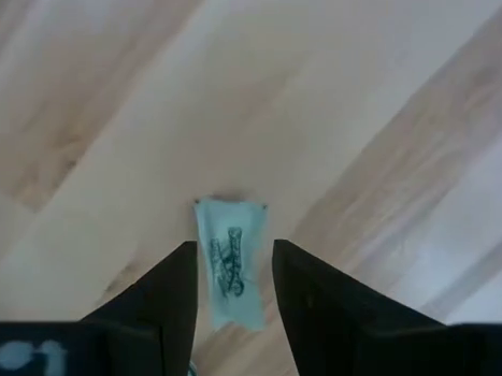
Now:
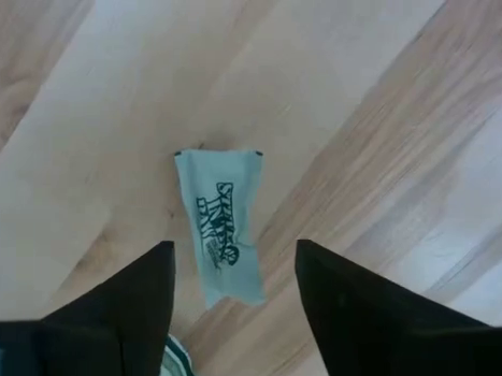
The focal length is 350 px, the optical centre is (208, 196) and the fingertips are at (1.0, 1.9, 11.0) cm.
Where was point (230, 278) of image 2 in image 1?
[235, 307]
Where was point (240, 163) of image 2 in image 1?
[247, 213]
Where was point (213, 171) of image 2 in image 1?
[225, 218]
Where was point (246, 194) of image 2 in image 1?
[252, 239]
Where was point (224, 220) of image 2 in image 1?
[232, 259]
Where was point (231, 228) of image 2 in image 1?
[238, 265]
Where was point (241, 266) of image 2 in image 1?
[245, 298]
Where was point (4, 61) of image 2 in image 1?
[61, 127]
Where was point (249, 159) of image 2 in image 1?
[255, 210]
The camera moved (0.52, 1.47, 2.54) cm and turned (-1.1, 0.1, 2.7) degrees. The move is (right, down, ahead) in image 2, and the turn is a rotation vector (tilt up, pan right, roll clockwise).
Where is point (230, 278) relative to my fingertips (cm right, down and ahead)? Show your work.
Match in image 1: (235, 307)
Lens distortion: small
Without the rotation = (235, 307) rotated by (1.1, -0.1, -2.7) degrees = (239, 298)
Disparity in y = 298 − 278 = 20 px
Pixels from centre = 298 − 196 = 102 px
Depth = (focal length × move down − pixels from centre × move ahead) ÷ disparity = (350 × 1.47 − 102 × 2.54) ÷ 20 = (514.5 − 259.08) ÷ 20 = 255.42 ÷ 20 = 12.8 cm
Right of the camera = (x − centre x) × depth ÷ focal length = (230 − 208) × 12.8 ÷ 350 = 0.8 cm
Down from the camera = (y − centre y) × depth ÷ focal length = (278 − 196) × 12.8 ÷ 350 = 3.0 cm
From the fingertips = (right, down, depth) − fingertips = (0.8, 3.0, 12.8) − (1.0, 1.9, 11.0) = (-0.2, 1.1, 1.8) cm
Would closing now pinch that exact spot? maybe
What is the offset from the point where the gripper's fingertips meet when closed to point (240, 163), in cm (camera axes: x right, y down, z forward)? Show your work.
Match in image 1: (247, 213)
Lens distortion: small
Without the rotation = (247, 213) rotated by (1.1, -0.1, -2.7) degrees = (247, 204)
Disparity in y = 204 − 163 = 41 px
Pixels from centre = 204 − 196 = 8 px
Depth = (focal length × move down − pixels from centre × move ahead) ÷ disparity = (350 × 1.47 − 8 × 2.54) ÷ 41 = (514.5 − 20.32) ÷ 41 = 494.18 ÷ 41 = 12.1 cm
Right of the camera = (x − centre x) × depth ÷ focal length = (240 − 208) × 12.1 ÷ 350 = 1.1 cm
Down from the camera = (y − centre y) × depth ÷ focal length = (163 − 196) × 12.1 ÷ 350 = -1.1 cm
From the fingertips = (right, down, depth) − fingertips = (1.1, -1.1, 12.1) − (1.0, 1.9, 11.0) = (0.1, -3.0, 1.1) cm
Would closing now pinch that exact spot? no
